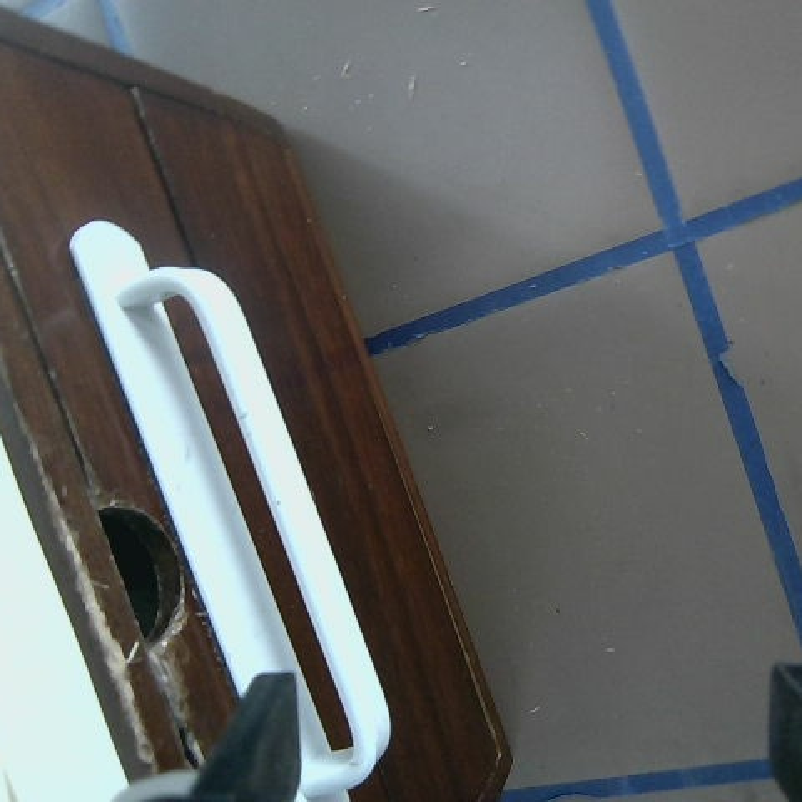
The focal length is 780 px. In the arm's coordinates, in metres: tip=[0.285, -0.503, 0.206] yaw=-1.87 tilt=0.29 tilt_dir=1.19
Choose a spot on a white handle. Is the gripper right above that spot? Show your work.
White handle: pixel (127, 293)
Where the gripper would land: (630, 491)
Offset right in the picture: about -0.128 m
Offset up in the picture: about 0.087 m
Picture right, in the arm's axes = (cos(yaw), sin(yaw)) = (cos(-1.87), sin(-1.87)) = (-0.295, -0.956)
Picture up, in the arm's axes = (-sin(yaw), cos(yaw)) = (0.956, -0.295)
Move = offset right * picture right + offset up * picture up = -0.128 * (-0.295, -0.956) + 0.087 * (0.956, -0.295) = (0.121, 0.097) m
Goal = tip + move = (0.285, -0.503) + (0.121, 0.097) = (0.406, -0.406) m
Length of the move = sqrt(0.121^2 + 0.097^2) = 0.155 m
Lined up (within 0.02 m)? 0.155 >= 0.02, so no
